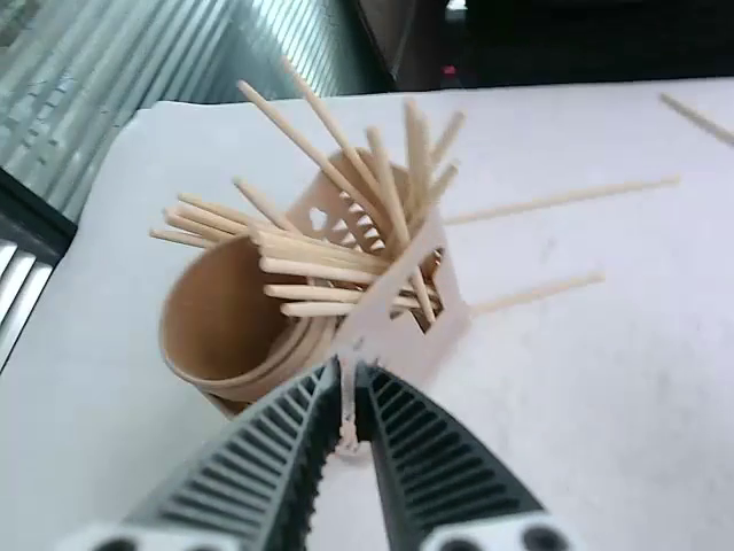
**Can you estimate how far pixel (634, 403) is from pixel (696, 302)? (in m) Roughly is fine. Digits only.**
0.08

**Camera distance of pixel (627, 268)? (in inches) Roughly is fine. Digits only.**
15

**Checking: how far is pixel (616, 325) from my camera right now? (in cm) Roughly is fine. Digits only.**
36

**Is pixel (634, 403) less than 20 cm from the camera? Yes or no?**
no

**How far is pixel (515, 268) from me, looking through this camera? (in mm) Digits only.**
387

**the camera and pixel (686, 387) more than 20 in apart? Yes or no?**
no

